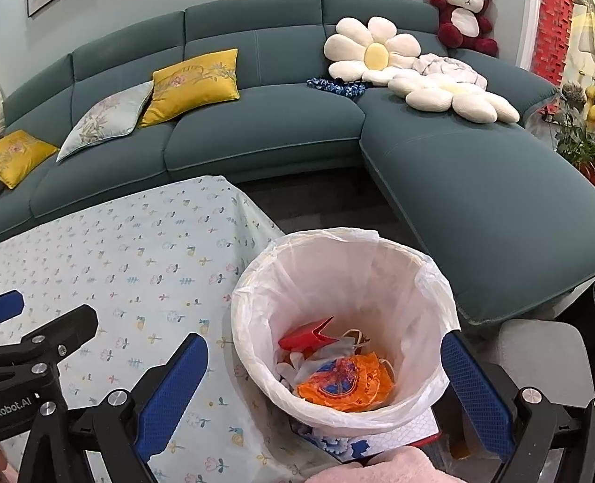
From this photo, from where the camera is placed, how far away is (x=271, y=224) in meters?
0.609

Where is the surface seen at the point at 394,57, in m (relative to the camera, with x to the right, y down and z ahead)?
(0.458, -0.930, 1.185)

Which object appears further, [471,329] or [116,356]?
[471,329]

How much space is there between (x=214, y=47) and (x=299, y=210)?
0.934 meters

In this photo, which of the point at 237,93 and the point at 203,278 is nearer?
the point at 203,278

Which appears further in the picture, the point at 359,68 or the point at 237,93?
the point at 359,68

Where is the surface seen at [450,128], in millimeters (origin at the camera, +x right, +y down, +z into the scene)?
(445, -345, 733)

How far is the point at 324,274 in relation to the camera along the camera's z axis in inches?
16.58

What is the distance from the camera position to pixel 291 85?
1.138 meters

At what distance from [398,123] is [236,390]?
83.1 cm

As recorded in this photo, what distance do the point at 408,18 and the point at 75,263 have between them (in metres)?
1.791

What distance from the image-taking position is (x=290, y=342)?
43.1 centimetres

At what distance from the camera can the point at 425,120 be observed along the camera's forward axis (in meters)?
0.782

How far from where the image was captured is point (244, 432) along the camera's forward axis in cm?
23.4

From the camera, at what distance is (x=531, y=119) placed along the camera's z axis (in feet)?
3.996

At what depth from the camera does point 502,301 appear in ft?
1.376

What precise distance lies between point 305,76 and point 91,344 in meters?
1.339

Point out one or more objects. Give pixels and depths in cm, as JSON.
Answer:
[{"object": "white liner", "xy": [417, 278], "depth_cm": 33.2}, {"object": "orange wrapper", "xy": [347, 384], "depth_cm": 36.1}]
